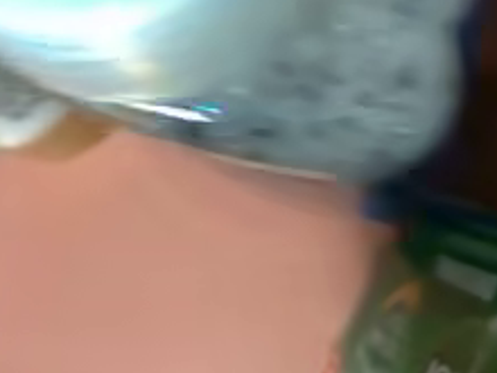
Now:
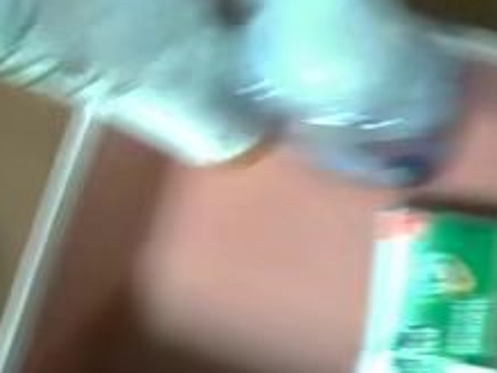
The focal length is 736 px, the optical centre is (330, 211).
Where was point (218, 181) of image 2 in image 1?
[20, 173]
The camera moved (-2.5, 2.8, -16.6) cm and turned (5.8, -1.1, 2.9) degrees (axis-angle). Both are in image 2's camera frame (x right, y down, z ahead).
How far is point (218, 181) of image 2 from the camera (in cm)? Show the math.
Match in image 1: (20, 173)
Lens distortion: small
With the camera's turn undone = (20, 173) rotated by (-5.8, 1.1, -2.9) degrees = (37, 263)
Disparity in x = 37 - 218 = -181 px
Pixels from centre = 37 - 330 = -293 px
Depth = (focal length · move right - pixels from centre · move ahead) / disparity = (736 · (-2.5) - (-293) · (-16.6)) / (-181) = (-1840 - 4863.8) / (-181) = -6703.8 / (-181) = 37.0 cm
